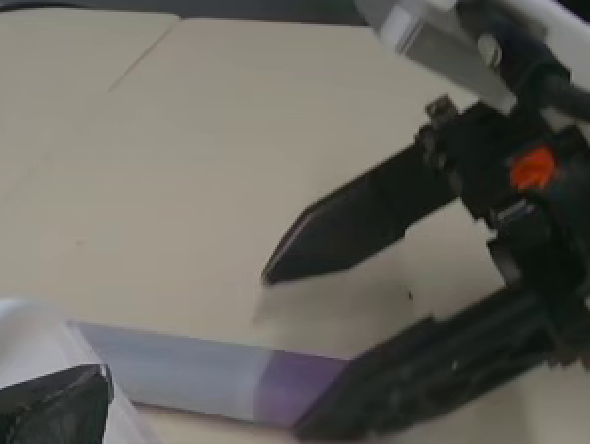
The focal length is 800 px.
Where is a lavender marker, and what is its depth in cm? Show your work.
Position in the image: (261, 386)
Opposite edges: (201, 413), (212, 342)
Apparent span = sqrt((212 - 201)^2 + (413 - 342)^2) = 72 px
Actual span: about 2.4 cm
Depth = focal length * actual span / apparent span = 800 * 2.4 / 72 = 26.7 cm
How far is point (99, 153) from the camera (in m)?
0.39
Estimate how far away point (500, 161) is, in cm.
20.5
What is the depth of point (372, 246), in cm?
27.1
